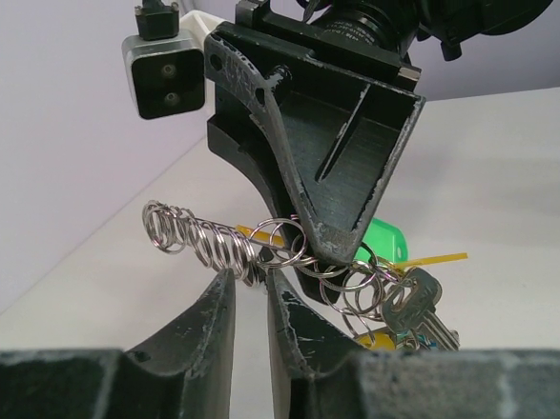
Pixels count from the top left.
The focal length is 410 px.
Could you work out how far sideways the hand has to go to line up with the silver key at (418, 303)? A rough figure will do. 6 centimeters right
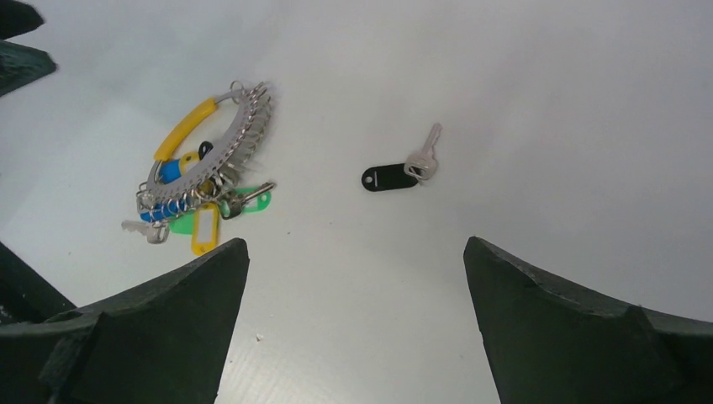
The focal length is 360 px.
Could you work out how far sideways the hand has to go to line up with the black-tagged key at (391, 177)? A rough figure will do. 3 centimeters right
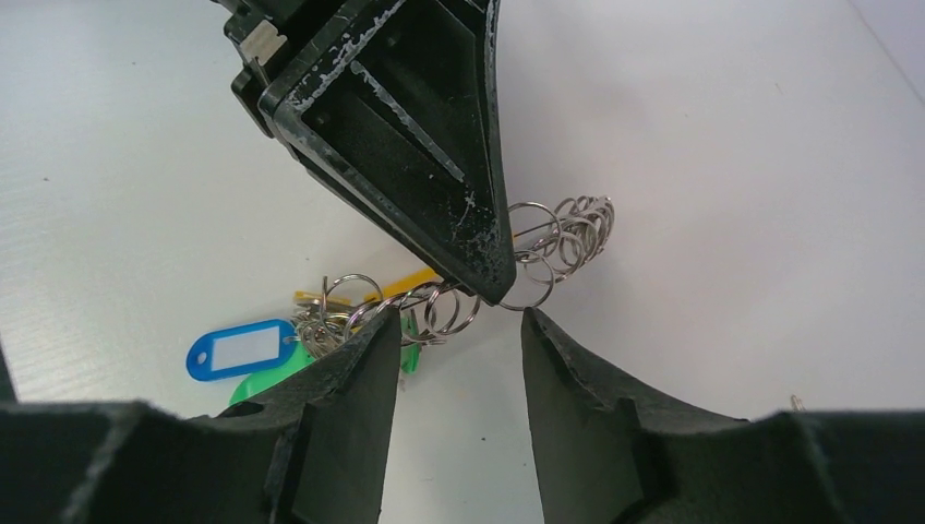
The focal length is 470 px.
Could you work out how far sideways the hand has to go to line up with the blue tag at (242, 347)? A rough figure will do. 10 centimeters left
